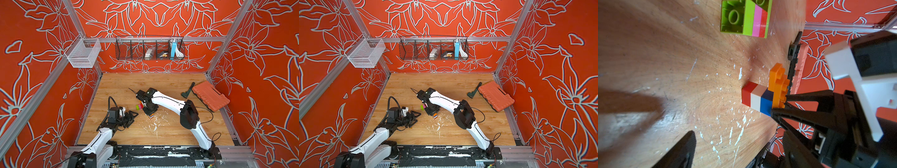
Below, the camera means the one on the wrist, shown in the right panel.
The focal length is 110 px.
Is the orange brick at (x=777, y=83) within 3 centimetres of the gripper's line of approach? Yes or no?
No
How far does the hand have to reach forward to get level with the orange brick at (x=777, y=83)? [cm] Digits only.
7.3
